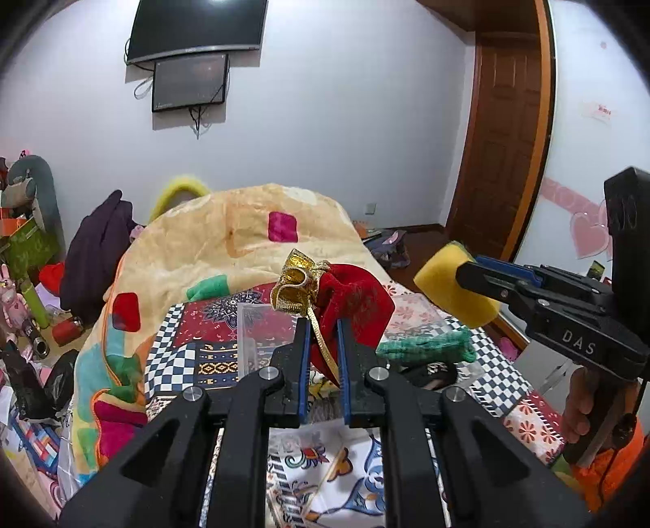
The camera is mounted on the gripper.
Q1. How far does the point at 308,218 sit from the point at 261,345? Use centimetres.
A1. Estimated: 47.3 cm.

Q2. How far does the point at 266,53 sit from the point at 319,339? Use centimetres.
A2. Estimated: 148.6 cm.

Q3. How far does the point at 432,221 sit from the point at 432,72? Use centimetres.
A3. Estimated: 136.4 cm.

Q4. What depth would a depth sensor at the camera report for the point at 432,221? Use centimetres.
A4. It's roughly 220.7 cm from the lens.

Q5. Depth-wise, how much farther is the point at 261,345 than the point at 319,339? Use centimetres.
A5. Roughly 19.8 cm farther from the camera.

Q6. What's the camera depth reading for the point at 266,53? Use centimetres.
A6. That's 97.3 cm.

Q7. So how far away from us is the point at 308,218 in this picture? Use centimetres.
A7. About 72.2 cm from the camera.

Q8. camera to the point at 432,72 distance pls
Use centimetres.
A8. 137.9 cm, roughly.

